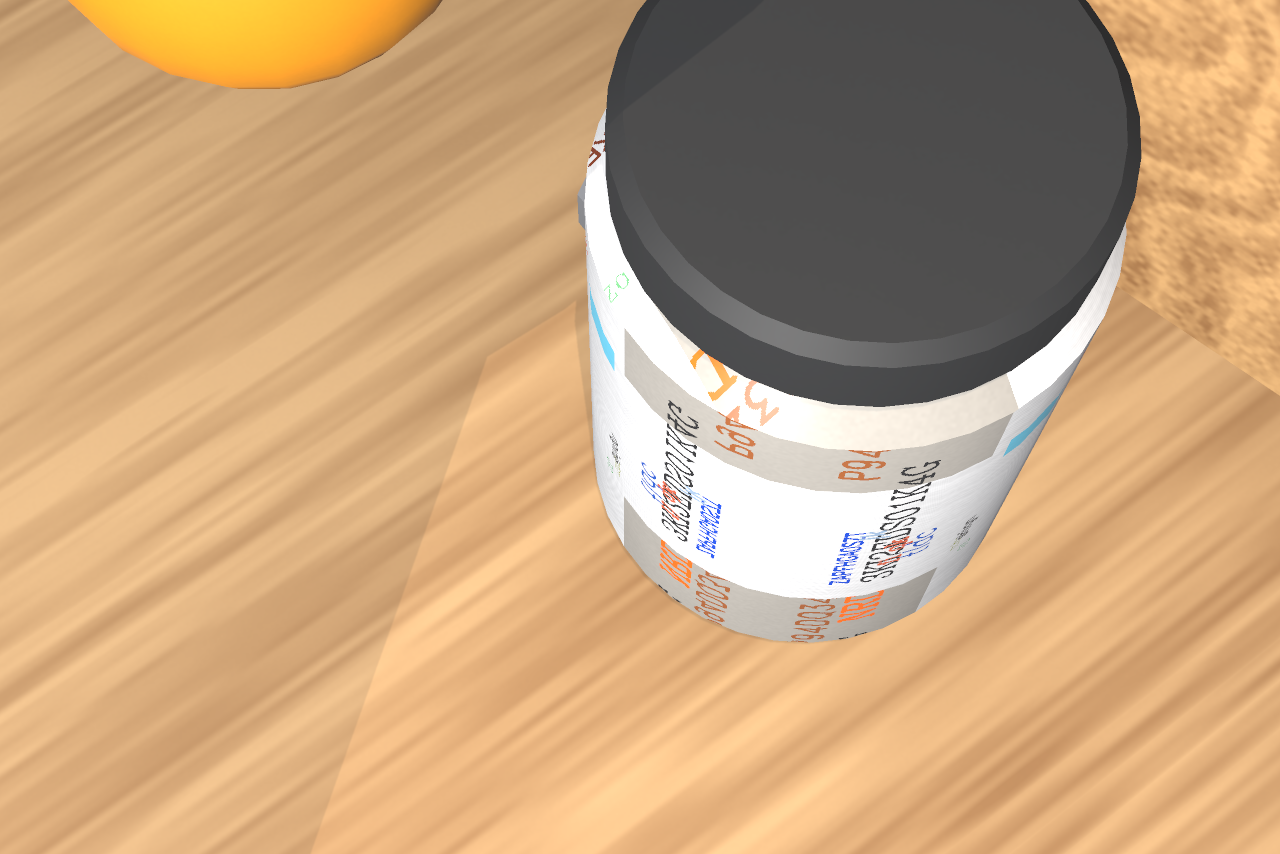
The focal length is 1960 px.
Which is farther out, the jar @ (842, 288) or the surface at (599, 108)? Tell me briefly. That's the surface at (599, 108).
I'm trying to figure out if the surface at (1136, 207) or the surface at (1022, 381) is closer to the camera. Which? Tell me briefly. The surface at (1022, 381) is closest.
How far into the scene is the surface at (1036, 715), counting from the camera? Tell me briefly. The camera is 30 centimeters from the surface at (1036, 715).
